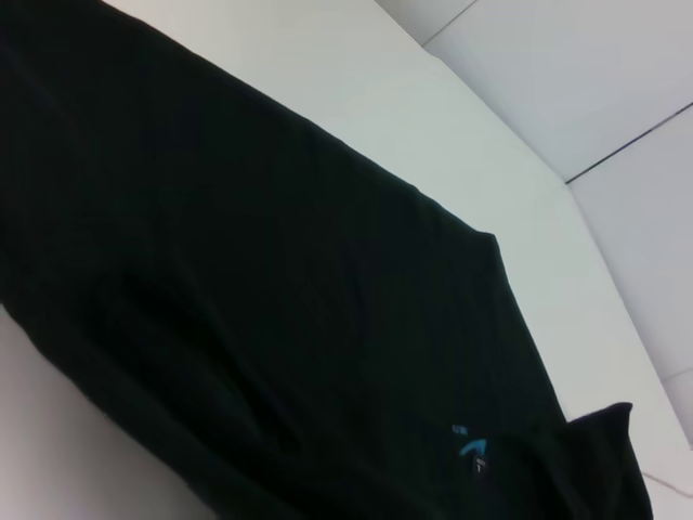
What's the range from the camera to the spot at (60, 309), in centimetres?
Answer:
approx. 25.5 centimetres
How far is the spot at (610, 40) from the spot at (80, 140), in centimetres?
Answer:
approx. 83.9 centimetres
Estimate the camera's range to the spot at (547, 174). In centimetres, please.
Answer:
approx. 106.7 centimetres
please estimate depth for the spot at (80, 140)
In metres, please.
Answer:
approx. 0.313 metres
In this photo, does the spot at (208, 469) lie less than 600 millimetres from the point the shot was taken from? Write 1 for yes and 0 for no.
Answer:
1
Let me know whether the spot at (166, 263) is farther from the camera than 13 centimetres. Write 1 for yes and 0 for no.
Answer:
1
